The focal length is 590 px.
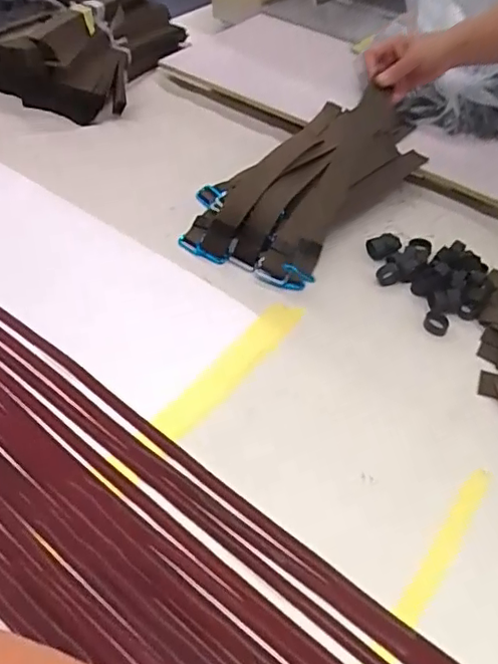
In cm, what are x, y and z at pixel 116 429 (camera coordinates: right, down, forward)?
(-15.8, 11.6, 71.8)

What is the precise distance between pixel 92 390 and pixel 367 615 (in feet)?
1.339

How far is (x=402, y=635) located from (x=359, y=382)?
293mm

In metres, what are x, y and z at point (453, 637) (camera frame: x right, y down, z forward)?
(0.195, 0.290, 0.569)

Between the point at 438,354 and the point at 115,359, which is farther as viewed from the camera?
the point at 115,359

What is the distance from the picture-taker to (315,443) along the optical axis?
72.7cm

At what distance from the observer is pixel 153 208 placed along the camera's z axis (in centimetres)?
121.3

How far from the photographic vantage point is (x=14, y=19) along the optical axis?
1317 millimetres

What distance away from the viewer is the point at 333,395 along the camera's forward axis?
0.750 metres

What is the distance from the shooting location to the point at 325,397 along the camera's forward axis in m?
0.749

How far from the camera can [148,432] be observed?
0.710m

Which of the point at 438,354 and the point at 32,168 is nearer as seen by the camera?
the point at 438,354

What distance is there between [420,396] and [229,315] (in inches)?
16.68

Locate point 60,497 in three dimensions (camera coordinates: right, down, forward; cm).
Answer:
(-20.5, 18.0, 65.9)

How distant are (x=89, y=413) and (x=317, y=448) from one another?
28.3 centimetres

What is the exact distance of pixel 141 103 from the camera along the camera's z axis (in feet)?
3.806

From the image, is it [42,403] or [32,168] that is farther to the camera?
[32,168]

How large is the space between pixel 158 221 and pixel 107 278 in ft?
0.663

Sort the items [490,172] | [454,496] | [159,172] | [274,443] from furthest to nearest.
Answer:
[159,172] > [490,172] > [274,443] > [454,496]

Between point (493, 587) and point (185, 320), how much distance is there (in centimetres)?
67.3

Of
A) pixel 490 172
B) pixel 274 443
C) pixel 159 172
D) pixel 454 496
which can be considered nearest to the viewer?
pixel 454 496

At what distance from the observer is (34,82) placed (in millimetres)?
1144

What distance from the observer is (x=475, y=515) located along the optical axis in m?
0.651
